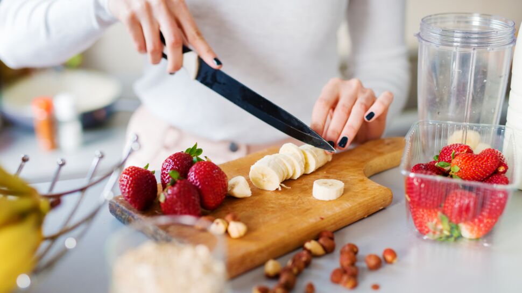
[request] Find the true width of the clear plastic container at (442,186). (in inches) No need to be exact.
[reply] Close to 4 inches.
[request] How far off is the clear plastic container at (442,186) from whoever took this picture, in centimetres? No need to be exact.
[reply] Around 69 centimetres.
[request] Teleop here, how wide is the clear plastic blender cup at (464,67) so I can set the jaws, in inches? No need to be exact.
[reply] The clear plastic blender cup at (464,67): about 4 inches.
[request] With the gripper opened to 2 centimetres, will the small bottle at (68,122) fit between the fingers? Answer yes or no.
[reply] no
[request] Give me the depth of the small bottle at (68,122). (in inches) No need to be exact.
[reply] Its depth is about 57 inches.
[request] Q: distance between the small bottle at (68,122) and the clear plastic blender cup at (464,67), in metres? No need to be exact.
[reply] Around 0.84 metres.
